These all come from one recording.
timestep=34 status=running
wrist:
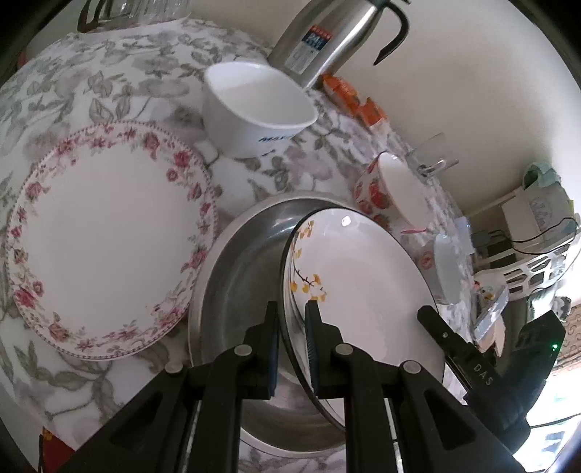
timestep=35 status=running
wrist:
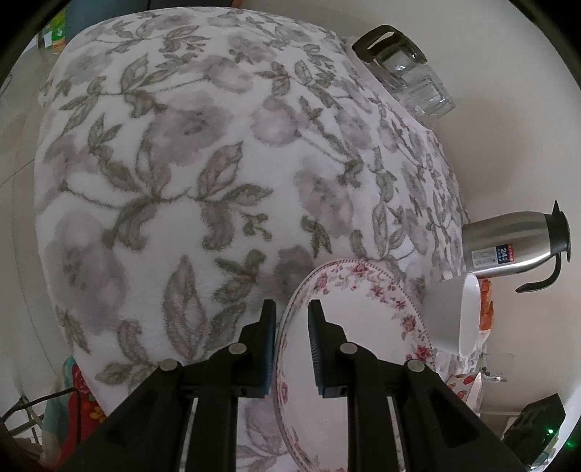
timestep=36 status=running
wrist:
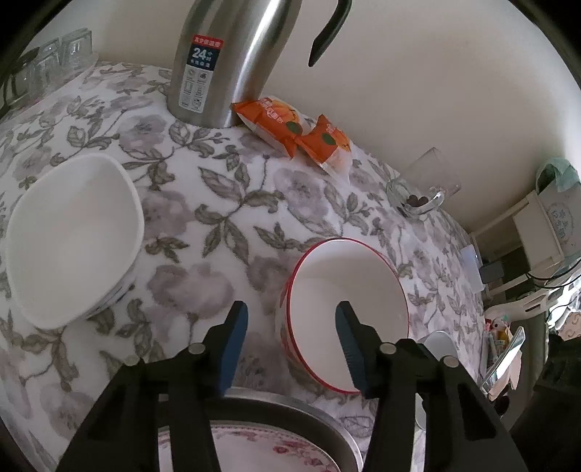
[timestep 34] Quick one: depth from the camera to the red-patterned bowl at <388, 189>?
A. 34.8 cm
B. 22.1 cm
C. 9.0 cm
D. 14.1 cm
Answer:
B. 22.1 cm
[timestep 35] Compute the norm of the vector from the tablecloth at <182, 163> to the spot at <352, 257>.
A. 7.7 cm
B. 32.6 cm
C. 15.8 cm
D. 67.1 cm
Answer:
C. 15.8 cm
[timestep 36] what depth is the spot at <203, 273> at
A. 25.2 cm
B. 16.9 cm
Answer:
B. 16.9 cm
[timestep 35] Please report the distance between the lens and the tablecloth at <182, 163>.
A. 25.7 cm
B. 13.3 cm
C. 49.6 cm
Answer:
B. 13.3 cm
